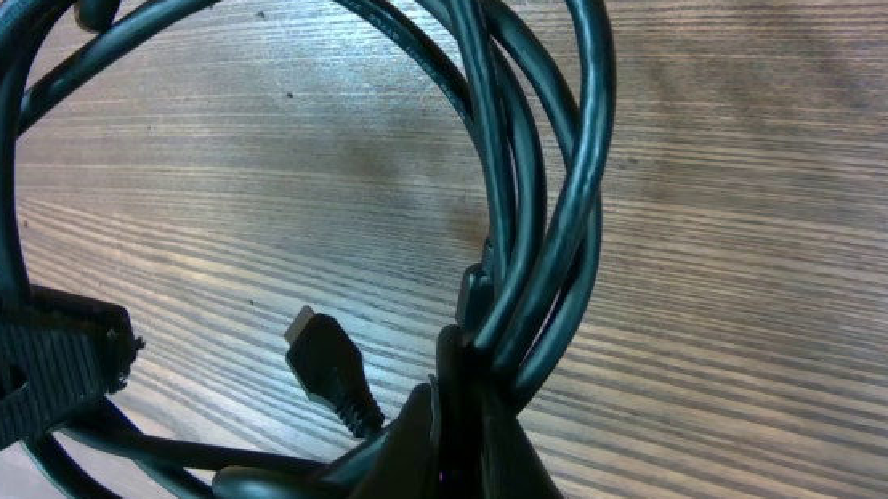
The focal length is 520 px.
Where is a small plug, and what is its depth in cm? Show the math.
Location: (324, 357)
Endpoints: (307, 392), (362, 356)
Span in pixels = sqrt((362 - 307)^2 + (392 - 356)^2) = 66 px
Physical span ≈ 2.0 cm
Distance = focal length * physical span / span in pixels = 520 * 2.0 / 66 = 15.8 cm
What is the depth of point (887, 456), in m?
0.16
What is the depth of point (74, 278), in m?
0.32
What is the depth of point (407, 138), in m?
0.21
